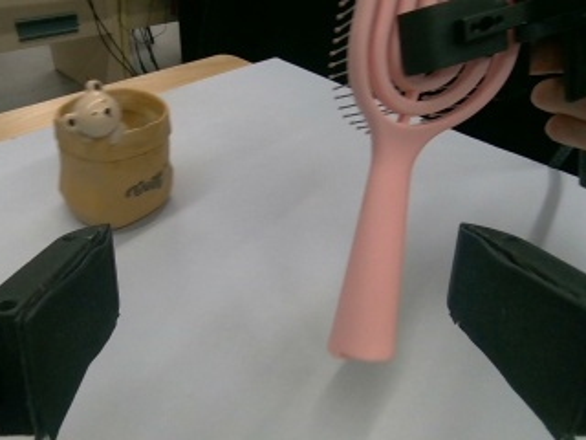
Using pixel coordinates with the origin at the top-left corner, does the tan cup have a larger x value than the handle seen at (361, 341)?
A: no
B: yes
A: no
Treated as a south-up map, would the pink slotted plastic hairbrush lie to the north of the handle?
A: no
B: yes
A: no
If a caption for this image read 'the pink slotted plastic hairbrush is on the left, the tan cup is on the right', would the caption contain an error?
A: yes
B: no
A: yes
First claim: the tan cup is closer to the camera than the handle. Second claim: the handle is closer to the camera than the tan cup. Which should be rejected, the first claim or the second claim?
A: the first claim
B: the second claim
A: the first claim
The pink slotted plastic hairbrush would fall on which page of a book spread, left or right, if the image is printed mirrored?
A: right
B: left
B: left
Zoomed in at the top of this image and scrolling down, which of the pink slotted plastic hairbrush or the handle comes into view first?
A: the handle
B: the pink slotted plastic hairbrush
B: the pink slotted plastic hairbrush
